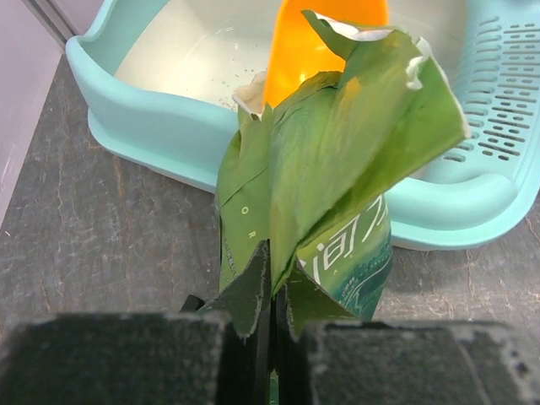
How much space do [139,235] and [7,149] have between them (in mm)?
259

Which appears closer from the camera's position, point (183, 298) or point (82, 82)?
point (82, 82)

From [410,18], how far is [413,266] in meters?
0.31

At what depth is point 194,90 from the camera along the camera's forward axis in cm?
52.4

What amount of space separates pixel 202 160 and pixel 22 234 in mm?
304

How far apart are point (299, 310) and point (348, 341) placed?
4.9 centimetres

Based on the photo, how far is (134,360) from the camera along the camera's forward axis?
32 mm

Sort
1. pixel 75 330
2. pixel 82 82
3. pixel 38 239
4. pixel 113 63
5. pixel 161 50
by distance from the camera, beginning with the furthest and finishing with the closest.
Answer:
pixel 161 50 → pixel 38 239 → pixel 113 63 → pixel 82 82 → pixel 75 330

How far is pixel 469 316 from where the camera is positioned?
0.34 metres

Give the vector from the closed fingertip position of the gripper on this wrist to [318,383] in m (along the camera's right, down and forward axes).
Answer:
(0.002, -0.002, -0.116)

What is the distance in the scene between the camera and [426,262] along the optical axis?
0.37 metres

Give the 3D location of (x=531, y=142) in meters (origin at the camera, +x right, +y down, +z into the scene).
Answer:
(0.217, -0.050, 0.293)

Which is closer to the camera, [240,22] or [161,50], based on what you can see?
[161,50]

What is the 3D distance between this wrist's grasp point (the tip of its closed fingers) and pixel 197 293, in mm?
272

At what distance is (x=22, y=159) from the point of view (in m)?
0.53

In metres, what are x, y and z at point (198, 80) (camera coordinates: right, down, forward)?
(-0.103, -0.177, 0.532)

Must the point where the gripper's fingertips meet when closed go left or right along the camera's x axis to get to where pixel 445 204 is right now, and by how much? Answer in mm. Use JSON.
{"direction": "right", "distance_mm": 131}

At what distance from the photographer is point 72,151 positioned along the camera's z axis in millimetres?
522

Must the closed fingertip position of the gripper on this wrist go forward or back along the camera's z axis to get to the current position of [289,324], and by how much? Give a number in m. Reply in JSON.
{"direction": "back", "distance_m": 0.078}

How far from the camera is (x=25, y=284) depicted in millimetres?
441

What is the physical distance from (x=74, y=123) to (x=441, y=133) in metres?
0.58

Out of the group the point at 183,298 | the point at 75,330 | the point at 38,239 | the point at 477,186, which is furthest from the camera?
the point at 38,239

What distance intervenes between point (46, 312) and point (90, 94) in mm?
256

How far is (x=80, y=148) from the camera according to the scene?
20.53 inches

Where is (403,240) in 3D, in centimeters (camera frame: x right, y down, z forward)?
(10.8, 3.1, 29.0)

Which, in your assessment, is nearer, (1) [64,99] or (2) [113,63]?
(2) [113,63]

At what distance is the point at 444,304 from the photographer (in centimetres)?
34.6
